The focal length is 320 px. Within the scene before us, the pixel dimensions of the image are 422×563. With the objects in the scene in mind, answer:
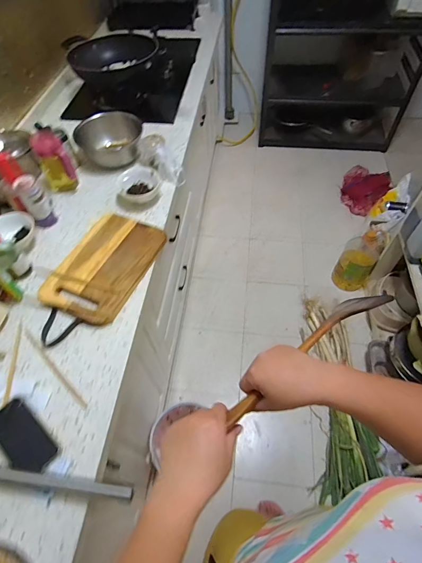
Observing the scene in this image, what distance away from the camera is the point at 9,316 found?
28.78 inches

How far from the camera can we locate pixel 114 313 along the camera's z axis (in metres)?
0.705

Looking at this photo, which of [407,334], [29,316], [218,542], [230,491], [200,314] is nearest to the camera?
[218,542]

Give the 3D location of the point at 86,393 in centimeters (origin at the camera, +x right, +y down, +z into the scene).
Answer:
(-24.6, 22.0, 63.1)

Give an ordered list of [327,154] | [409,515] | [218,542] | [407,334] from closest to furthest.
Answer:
[409,515], [218,542], [407,334], [327,154]

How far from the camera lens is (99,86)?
1.241 meters

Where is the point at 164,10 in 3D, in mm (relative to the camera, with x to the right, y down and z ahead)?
(-268, -1566, 1850)

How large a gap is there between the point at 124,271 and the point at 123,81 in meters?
0.909

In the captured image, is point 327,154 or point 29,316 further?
point 327,154

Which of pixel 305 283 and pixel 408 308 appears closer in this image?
pixel 408 308

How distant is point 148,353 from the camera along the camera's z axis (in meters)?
0.966

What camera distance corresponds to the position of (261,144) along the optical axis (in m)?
2.574

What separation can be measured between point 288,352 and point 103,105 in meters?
1.288

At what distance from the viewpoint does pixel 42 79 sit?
1182mm

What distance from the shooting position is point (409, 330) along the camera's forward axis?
1.290 m

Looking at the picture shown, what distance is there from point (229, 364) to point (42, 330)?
3.261ft

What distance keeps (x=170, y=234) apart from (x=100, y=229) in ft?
0.936

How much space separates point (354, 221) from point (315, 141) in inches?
37.31

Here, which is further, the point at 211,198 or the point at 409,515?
the point at 211,198

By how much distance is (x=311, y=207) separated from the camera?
85.82 inches

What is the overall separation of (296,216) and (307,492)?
1531 millimetres

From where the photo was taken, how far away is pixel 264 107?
239.0cm

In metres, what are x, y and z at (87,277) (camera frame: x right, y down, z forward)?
(-0.297, -0.010, 0.771)
